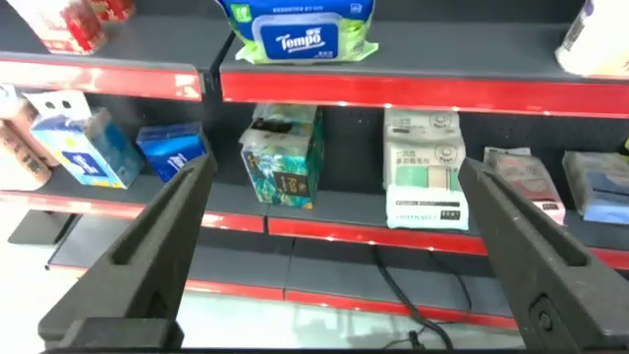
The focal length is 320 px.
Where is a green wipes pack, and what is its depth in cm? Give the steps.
Location: (305, 30)
Opposite edges: (235, 31), (367, 31)
Apparent size = 367 - 235 = 132 px
True size ≈ 15.6 cm
Distance from the camera = focal length × true size / apparent size = 320 × 15.6 / 132 = 37.8 cm
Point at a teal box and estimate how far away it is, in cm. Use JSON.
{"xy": [88, 144], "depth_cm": 62.7}
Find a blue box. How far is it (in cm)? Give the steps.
Location: (171, 144)
Opposite edges: (147, 158), (202, 130)
Apparent size = √((202 - 147)² + (158 - 130)²) = 62 px
True size ≈ 12.9 cm
Distance from the camera = focal length × true size / apparent size = 320 × 12.9 / 62 = 66.6 cm
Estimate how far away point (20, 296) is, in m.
0.998
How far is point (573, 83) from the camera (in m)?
0.382
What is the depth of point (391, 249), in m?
0.997
